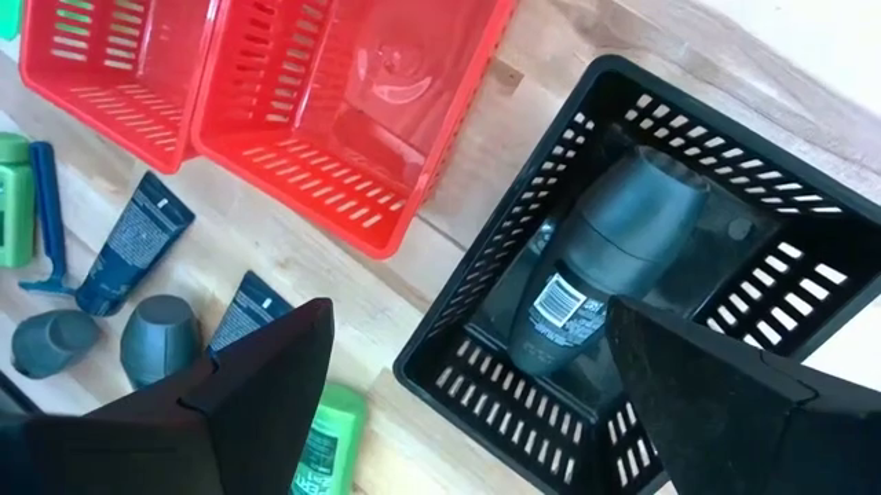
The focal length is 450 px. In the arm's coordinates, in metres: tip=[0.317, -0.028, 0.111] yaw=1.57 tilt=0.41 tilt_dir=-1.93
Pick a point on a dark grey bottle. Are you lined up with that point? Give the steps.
Dark grey bottle: at (620, 239)
Spot straight below the gripper: (544, 244)
Gap right in the image ≈ 0.030 m
Gap up in the image ≈ 0.008 m
Image right, in the arm's axes = (cos(yaw), sin(yaw)) = (cos(1.57), sin(1.57)) = (0.001, 1.000)
Image up, in the arm's axes = (-sin(yaw), cos(yaw)) = (-1.000, 0.001)
Move = gap right × image right + gap up × image up = 0.030 × (0.001, 1.000) + 0.008 × (-1.000, 0.001) = (-0.008, 0.030) m
Target = tip + move = (0.317, -0.028) + (-0.008, 0.030) = (0.309, 0.002) m
Length of the move = √((-0.008)² + 0.030²) = 0.031 m
Lined up (within 0.02 m)? 0.031 ≥ 0.02, so no
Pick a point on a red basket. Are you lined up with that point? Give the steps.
Red basket: at (340, 83)
Spot straight below the gripper: (544, 244)
Gap right in the image ≈ -0.112 m
Gap up in the image ≈ 0.073 m
Image right, in the arm's axes = (cos(yaw), sin(yaw)) = (cos(1.57), sin(1.57)) = (0.001, 1.000)
Image up, in the arm's axes = (-sin(yaw), cos(yaw)) = (-1.000, 0.001)
Move = gap right × image right + gap up × image up = -0.112 × (0.001, 1.000) + 0.073 × (-1.000, 0.001) = (-0.073, -0.112) m
Target = tip + move = (0.317, -0.028) + (-0.073, -0.112) = (0.244, -0.140) m
Length of the move = √((-0.073)² + (-0.112)²) = 0.134 m
Lined up (within 0.02 m)? 0.134 ≥ 0.02, so no
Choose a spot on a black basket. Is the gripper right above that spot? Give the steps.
Black basket: at (793, 293)
Spot straight below the gripper: (544, 244)
Gap right in the image ≈ 0.089 m
Gap up in the image ≈ -0.009 m
Image right, in the arm's axes = (cos(yaw), sin(yaw)) = (cos(1.57), sin(1.57)) = (0.001, 1.000)
Image up, in the arm's axes = (-sin(yaw), cos(yaw)) = (-1.000, 0.001)
Move = gap right × image right + gap up × image up = 0.089 × (0.001, 1.000) + (-0.009) × (-1.000, 0.001) = (0.009, 0.089) m
Target = tip + move = (0.317, -0.028) + (0.009, 0.089) = (0.326, 0.061) m
Length of the move = √(0.009² + 0.089²) = 0.089 m
Lined up (within 0.02 m)? 0.089 ≥ 0.02, so no
